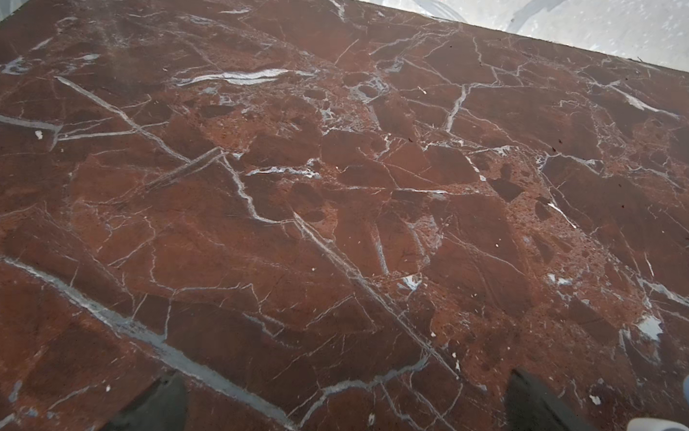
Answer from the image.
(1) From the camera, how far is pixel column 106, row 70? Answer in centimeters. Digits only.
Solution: 27.7
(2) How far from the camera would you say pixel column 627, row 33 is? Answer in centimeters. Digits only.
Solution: 46.7
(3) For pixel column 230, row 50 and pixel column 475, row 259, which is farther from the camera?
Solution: pixel column 230, row 50
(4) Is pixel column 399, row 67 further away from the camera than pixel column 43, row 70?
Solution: Yes
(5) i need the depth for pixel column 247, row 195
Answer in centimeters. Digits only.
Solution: 23.5
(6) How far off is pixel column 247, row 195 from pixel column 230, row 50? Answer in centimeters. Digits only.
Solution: 16.9
